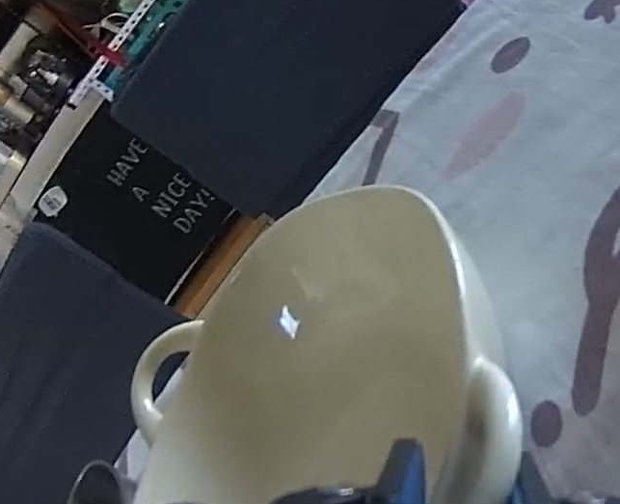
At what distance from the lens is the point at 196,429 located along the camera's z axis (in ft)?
0.878

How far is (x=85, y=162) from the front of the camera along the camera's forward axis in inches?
74.86

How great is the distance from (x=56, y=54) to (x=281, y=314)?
1827 millimetres

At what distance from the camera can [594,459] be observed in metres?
0.183

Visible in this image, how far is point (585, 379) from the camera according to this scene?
0.201 m

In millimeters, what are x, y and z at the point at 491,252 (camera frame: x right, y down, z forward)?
(69, 0, 269)

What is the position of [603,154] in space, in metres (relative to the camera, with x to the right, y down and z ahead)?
(0.106, -0.037, 0.246)

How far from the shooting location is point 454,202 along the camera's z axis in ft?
1.006

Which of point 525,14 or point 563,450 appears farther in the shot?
point 525,14

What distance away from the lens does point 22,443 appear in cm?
85.2

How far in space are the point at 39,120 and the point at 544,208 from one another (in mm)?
1843

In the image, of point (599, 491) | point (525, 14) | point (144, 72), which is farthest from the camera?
point (144, 72)

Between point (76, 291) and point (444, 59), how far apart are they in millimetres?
582

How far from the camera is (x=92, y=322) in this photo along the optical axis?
2.765 ft

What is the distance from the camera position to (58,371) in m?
0.844

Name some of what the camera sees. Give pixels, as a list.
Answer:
- cream bowl [322,361]

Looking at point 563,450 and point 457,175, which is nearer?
point 563,450

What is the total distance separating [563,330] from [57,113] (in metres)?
1.849
